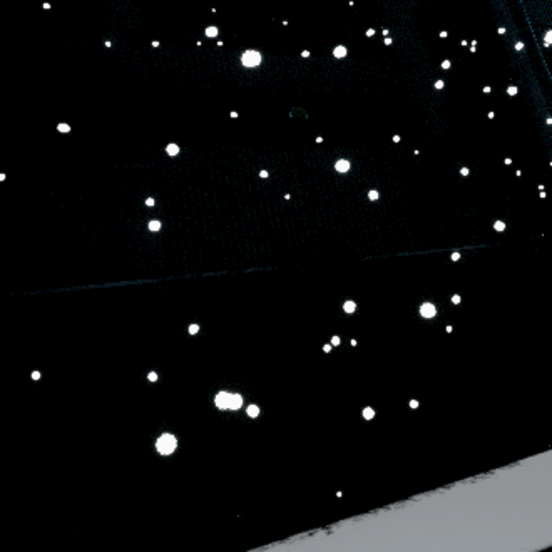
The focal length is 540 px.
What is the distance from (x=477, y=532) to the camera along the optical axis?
25.7ft

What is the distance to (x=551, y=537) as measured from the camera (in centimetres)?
687

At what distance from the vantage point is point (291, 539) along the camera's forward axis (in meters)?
9.95

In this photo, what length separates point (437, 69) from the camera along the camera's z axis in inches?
584

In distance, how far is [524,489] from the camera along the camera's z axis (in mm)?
9567

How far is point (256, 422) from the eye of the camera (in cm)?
1075

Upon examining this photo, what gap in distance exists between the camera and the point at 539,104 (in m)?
13.3

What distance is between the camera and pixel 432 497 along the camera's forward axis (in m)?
10.5

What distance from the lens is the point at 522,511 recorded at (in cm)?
834
